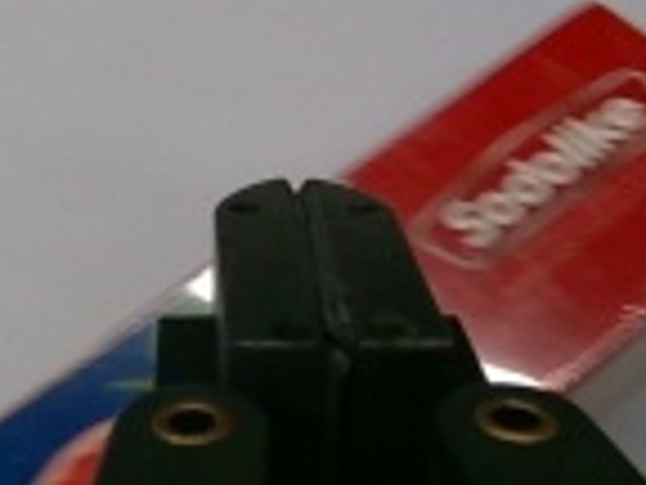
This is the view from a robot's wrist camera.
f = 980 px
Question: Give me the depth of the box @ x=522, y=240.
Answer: 172 millimeters.

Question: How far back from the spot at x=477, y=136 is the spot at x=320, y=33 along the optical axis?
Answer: 80 millimeters.

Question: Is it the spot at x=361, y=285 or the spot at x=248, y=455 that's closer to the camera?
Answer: The spot at x=248, y=455.

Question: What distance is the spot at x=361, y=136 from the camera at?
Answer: 246 millimeters.

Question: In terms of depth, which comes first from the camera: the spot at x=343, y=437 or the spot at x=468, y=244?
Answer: The spot at x=343, y=437.

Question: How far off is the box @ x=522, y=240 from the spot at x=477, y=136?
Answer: 22 millimeters.

